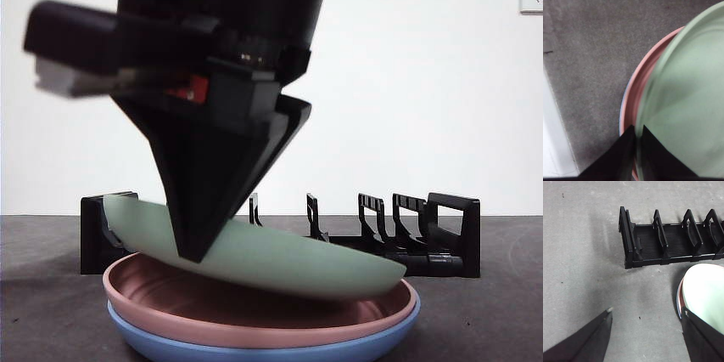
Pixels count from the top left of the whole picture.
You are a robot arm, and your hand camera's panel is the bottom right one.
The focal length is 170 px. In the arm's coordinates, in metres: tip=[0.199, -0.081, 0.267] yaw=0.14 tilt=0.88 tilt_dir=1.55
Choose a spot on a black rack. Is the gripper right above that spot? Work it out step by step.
Black rack: pixel (692, 241)
Where the gripper would land: (624, 348)
Offset right in the picture ≈ 0.155 m
Offset up in the picture ≈ 0.245 m
Picture right, in the arm's axes = (cos(yaw), sin(yaw)) = (cos(0.14), sin(0.14)) = (0.990, 0.140)
Picture up, in the arm's axes = (-sin(yaw), cos(yaw)) = (-0.140, 0.990)
Move = offset right * picture right + offset up * picture up = 0.155 * (0.990, 0.140) + 0.245 * (-0.140, 0.990) = (0.119, 0.264) m
New position = tip + move = (0.199, -0.081) + (0.119, 0.264) = (0.318, 0.183) m
Length of the move = sqrt(0.119^2 + 0.264^2) = 0.290 m
Lined up (within 0.02 m)? 0.290 >= 0.02, so no
